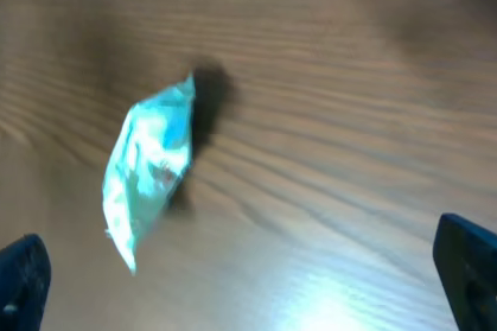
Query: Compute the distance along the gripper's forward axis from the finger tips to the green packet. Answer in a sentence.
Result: In the pointing direction, the distance still to close between the jaws and the green packet is 13 cm.
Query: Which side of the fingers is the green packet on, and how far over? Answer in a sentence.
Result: I need to move sideways to line up with the green packet, and the move is 5 cm to the left.
